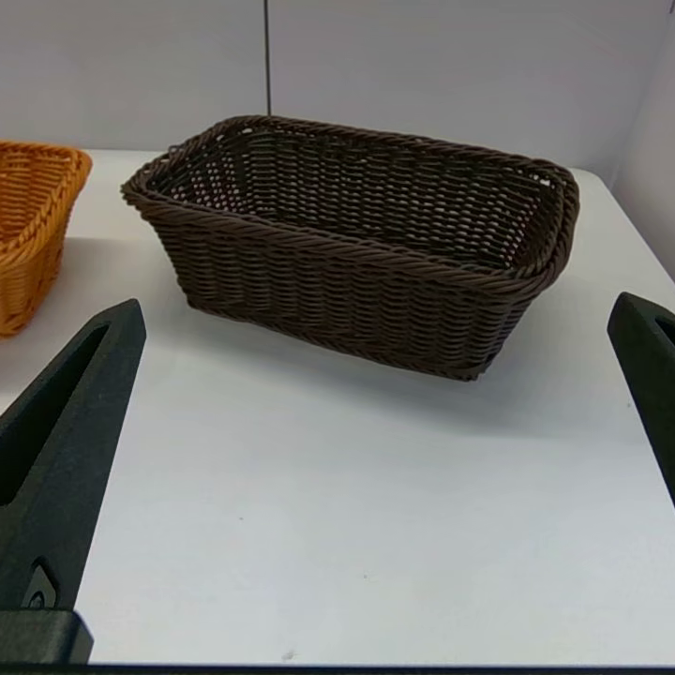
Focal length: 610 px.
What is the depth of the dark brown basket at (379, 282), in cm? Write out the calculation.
True span ≈ 26.6 cm
Edge pixels: (124, 194), (553, 280)
Span in pixels = √((553 - 124)² + (280 - 194)²) = 438 px
Depth = focal length × true span / span in pixels = 610 × 26.6 / 438 = 37.0 cm
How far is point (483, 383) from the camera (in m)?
0.39
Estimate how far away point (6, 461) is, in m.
0.08
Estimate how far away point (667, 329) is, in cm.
10.4
